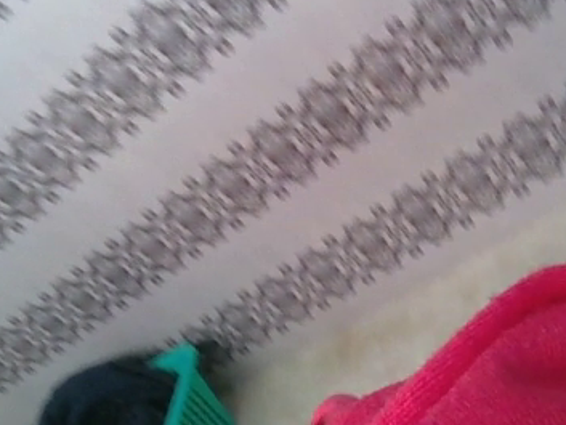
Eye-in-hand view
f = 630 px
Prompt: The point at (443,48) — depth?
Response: About 499 millimetres.

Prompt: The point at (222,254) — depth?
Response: About 649 millimetres.

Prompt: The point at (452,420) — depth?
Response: About 65 millimetres.

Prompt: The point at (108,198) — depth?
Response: About 625 millimetres.

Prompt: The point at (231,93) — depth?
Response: About 546 millimetres.

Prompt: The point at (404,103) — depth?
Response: About 531 millimetres.

